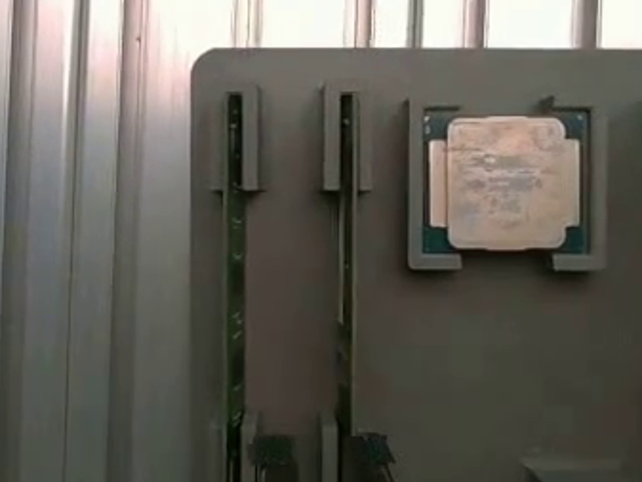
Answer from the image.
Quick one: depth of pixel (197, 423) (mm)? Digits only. 263
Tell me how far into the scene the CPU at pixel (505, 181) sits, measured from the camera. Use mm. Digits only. 247
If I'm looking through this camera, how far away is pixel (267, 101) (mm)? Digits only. 256
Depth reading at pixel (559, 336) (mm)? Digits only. 264
